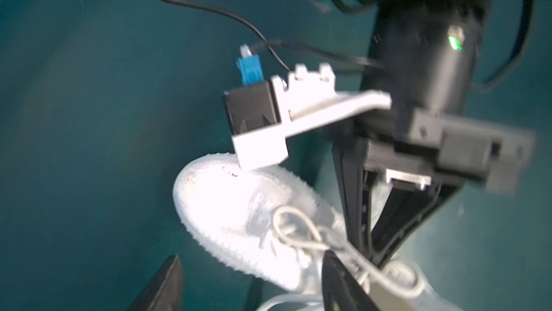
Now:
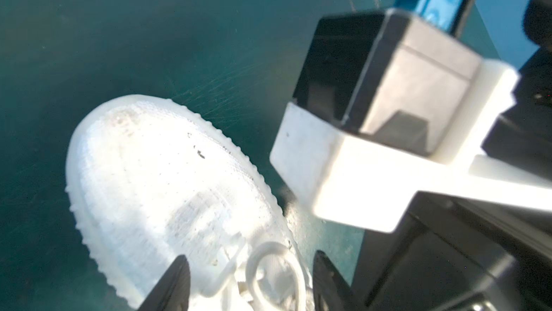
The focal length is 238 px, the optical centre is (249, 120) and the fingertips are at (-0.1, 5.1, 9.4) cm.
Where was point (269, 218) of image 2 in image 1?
[293, 192]
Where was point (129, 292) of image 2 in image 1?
[230, 263]
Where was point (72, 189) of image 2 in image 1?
[183, 221]
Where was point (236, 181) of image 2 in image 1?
[261, 180]
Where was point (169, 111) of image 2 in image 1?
[209, 161]
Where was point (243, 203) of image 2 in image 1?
[270, 190]
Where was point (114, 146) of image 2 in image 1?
[190, 192]
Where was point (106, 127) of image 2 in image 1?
[183, 185]
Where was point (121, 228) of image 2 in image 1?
[213, 232]
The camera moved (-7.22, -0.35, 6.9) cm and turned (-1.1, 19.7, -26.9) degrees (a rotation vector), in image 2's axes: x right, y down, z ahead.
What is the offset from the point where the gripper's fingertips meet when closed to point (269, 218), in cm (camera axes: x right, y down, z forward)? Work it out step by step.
Same point in image 1: (293, 192)
Lens distortion: small
With the camera's turn undone = (293, 192) rotated by (1.1, -19.7, 26.9) degrees = (176, 182)
Shift in x = 176 - 269 = -93 px
Pixels from centre = 176 - 249 = -73 px
Depth = (focal length · move right - pixels from centre · move ahead) / shift = (238 · (-7.22) - (-73) · 6.9) / (-93) = (-1718.36 - (-503.7)) / (-93) = -1214.66 / (-93) = 13.1 cm
Right of the camera ≈ 1.1 cm
Down from the camera ≈ 5.0 cm
From the fingertips = (right, down, depth) - fingertips = (1.1, 5.0, 13.1) - (-0.1, 5.1, 9.4) = (1.2, -0.1, 3.7) cm
Between the fingers? no
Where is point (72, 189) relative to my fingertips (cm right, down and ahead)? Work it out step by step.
Same point in image 1: (183, 221)
Lens distortion: small, but non-square pixels can throw off triangulation
Depth by eye ≈ 10.2 cm
Right of the camera ≈ -7.6 cm
Down from the camera ≈ 2.7 cm
From the fingertips = (right, down, depth) - fingertips = (-7.6, 2.7, 10.2) - (-0.1, 5.1, 9.4) = (-7.5, -2.4, 0.8) cm
Between the fingers? no
